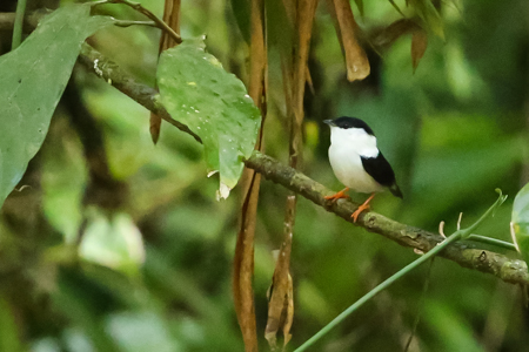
- the black and white bird at (359, 161) distance to camera (centimetres): 71
- the black and white bird at (359, 161) est. width (centimetres): 5
